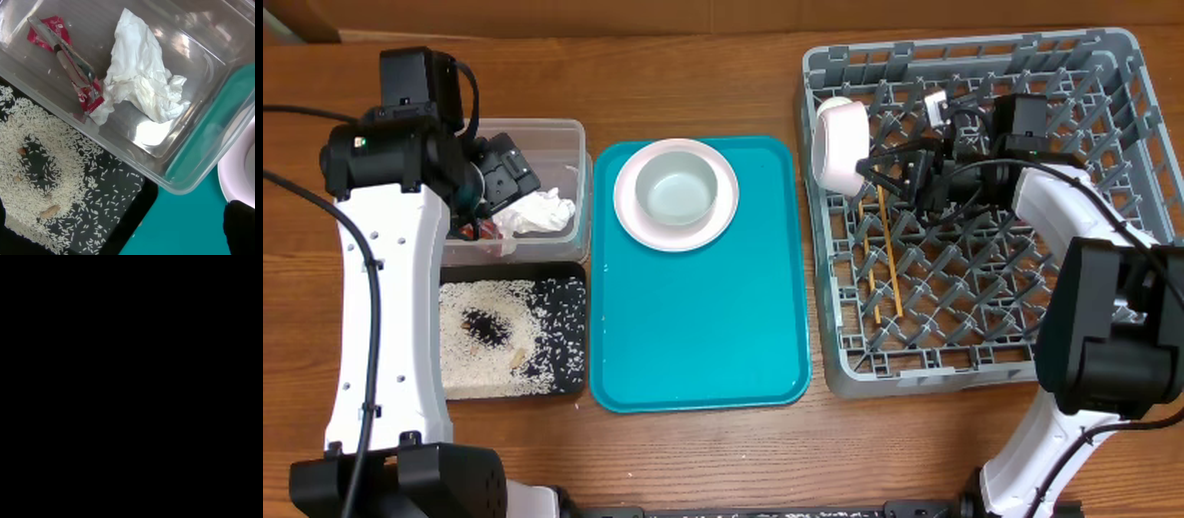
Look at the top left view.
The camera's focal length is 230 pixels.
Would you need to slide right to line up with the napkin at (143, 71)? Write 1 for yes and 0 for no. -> 1
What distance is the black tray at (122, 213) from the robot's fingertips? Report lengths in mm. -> 243 mm
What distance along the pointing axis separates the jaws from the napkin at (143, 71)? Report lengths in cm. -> 19.2 cm
